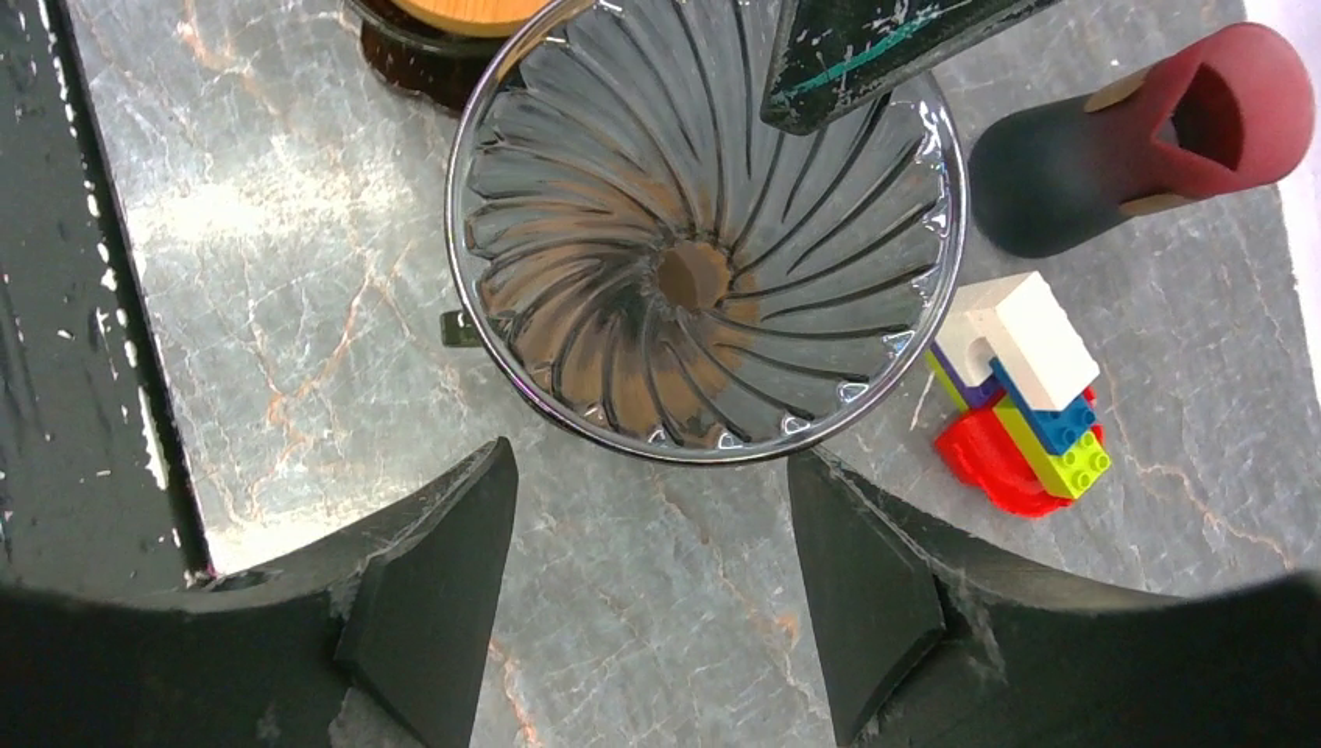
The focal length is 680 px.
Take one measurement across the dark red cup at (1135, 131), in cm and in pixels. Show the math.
Physical size: about 6.5 cm
Endpoints: (1116, 85), (1166, 207)
Apparent size = sqrt((1166 - 1116)^2 + (207 - 85)^2) = 132 px
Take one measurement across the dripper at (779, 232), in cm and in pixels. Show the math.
Physical size: about 10.7 cm
Endpoints: (454, 232), (963, 232)
Apparent size = 963 - 454 = 509 px
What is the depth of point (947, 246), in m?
0.140
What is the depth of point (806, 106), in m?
0.149
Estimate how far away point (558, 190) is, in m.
0.158
